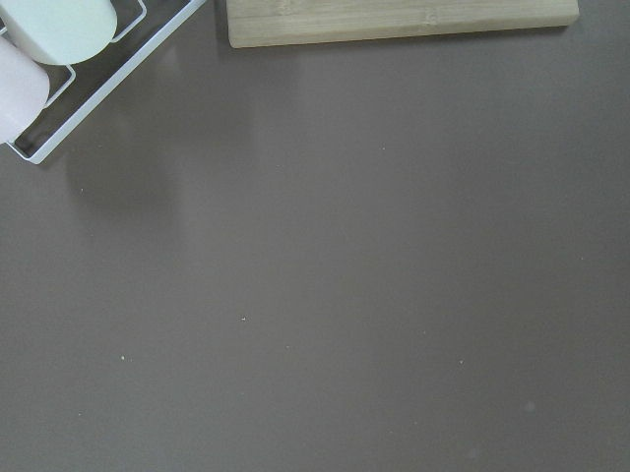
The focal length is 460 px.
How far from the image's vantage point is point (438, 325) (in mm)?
408

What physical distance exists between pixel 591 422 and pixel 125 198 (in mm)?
460

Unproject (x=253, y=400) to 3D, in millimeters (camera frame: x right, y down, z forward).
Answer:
(-54, 140, 395)

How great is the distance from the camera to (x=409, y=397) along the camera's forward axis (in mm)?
401

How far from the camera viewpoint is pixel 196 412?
0.39 metres

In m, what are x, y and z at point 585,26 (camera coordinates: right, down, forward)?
(0.262, -0.207, 0.441)

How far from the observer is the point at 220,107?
0.42 meters

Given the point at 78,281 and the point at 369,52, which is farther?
the point at 369,52

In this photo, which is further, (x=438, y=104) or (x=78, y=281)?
(x=438, y=104)

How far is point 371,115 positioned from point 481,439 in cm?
30.5

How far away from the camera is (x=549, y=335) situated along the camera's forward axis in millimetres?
411

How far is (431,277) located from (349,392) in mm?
125

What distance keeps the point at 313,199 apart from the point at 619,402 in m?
0.33

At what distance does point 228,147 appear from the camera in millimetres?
417

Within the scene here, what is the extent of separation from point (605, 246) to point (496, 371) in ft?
0.51

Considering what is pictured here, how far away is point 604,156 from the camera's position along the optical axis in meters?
0.43

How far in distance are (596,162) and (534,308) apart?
15.0cm

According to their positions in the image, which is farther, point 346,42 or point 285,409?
point 346,42

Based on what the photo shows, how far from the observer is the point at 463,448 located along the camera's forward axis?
398 millimetres

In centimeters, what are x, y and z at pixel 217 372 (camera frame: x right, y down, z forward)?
(-8.5, 11.6, 39.7)

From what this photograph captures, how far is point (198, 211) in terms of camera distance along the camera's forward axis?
0.41 meters
